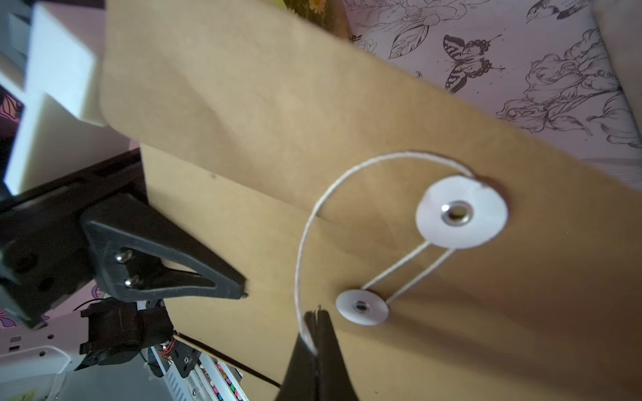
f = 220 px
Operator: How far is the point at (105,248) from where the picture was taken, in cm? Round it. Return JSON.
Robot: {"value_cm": 11}
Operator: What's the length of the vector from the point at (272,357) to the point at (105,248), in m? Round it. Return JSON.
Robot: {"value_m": 0.13}
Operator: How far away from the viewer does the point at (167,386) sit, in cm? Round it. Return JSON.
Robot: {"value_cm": 43}
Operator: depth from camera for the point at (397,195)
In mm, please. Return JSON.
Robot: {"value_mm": 68}
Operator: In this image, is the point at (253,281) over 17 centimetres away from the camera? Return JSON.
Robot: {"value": false}
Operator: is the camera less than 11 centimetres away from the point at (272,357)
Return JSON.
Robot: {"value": false}
